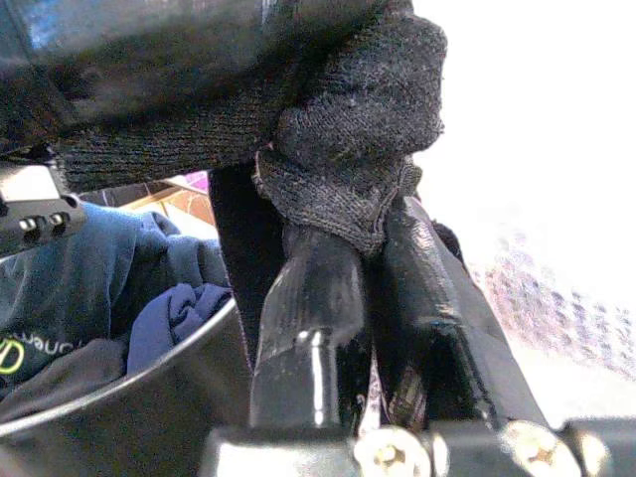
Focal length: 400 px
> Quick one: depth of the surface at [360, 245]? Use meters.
Roughly 0.067 m.
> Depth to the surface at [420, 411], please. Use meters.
0.062 m from the camera.
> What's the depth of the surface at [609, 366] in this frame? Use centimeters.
13.2 cm from the camera.
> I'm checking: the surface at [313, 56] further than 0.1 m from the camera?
no
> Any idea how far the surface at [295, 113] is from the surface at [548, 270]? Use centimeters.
Close to 10.7 cm.
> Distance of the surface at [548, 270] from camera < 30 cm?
yes
